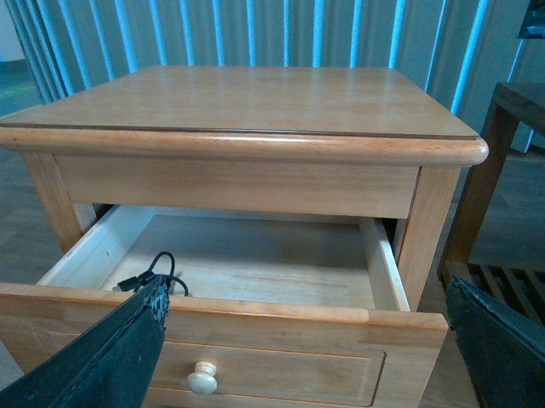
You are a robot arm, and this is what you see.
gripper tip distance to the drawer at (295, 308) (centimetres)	16.2
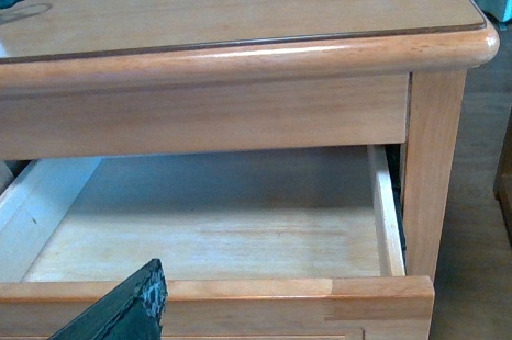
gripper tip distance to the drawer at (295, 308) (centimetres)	16.0
